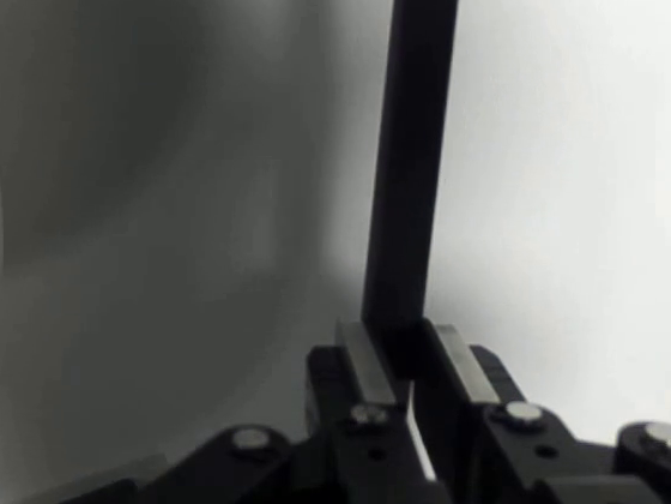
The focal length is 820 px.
### closer to camera: the spot at <174, 361> or the spot at <4, 33>?
the spot at <4, 33>

### What is the depth value of the spot at <592, 336>?
about 243 millimeters

### If I drew a straight line from the butter knife seen at <418, 93> to the spot at <174, 361>, how long would it be?
about 118 millimeters

### Next, the distance between the spot at <592, 336> and the spot at <168, 419>.
about 125 millimeters

